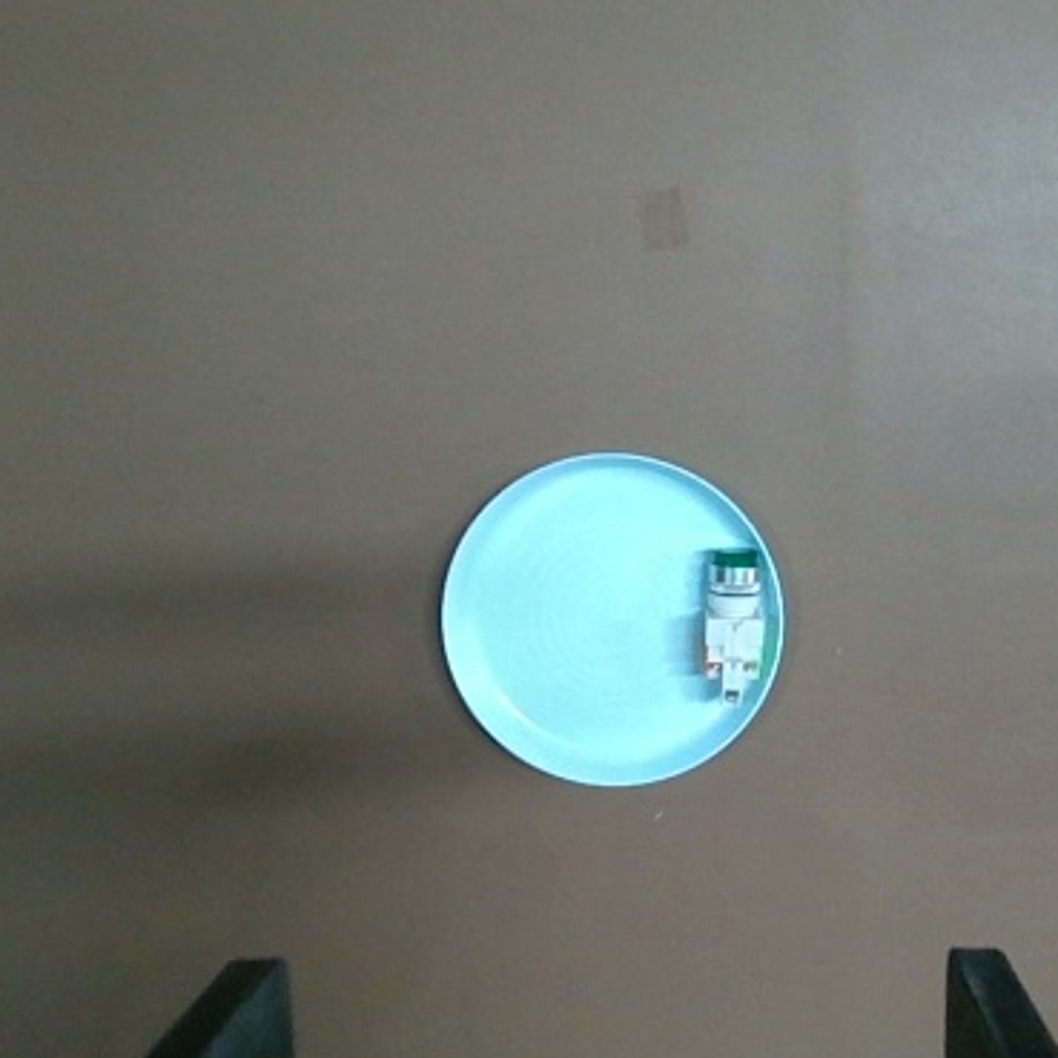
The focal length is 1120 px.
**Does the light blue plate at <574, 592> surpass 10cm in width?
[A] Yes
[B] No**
A

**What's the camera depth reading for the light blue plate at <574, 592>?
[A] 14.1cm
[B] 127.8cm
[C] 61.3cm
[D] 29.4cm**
C

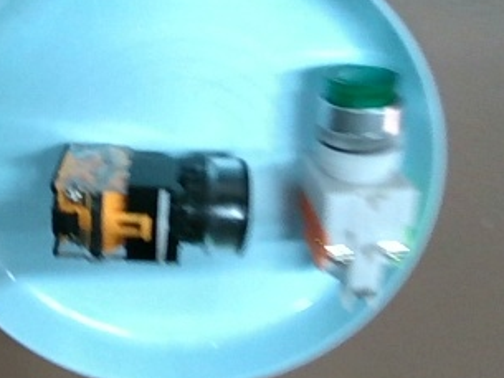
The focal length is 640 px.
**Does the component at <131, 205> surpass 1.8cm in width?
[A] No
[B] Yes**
B

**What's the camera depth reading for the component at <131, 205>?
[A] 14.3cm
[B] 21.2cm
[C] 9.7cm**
B

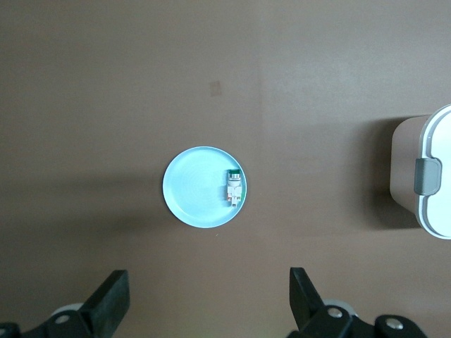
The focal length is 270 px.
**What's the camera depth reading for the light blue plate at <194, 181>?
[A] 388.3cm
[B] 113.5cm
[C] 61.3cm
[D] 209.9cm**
C

